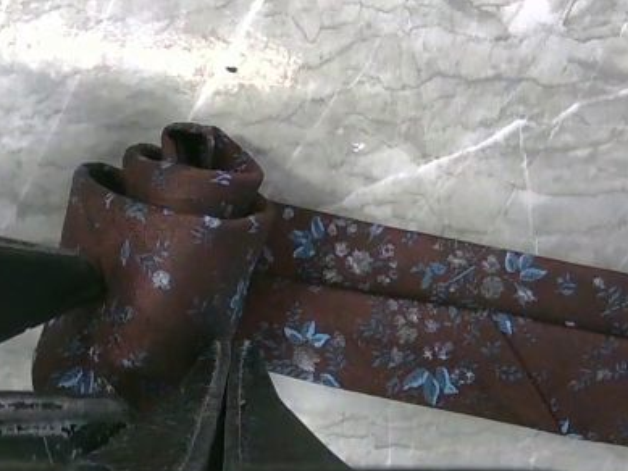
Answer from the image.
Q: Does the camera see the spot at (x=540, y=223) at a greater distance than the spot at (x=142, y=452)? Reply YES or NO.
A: YES
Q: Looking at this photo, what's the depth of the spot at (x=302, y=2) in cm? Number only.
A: 19.2
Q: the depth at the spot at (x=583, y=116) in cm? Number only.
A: 18.5
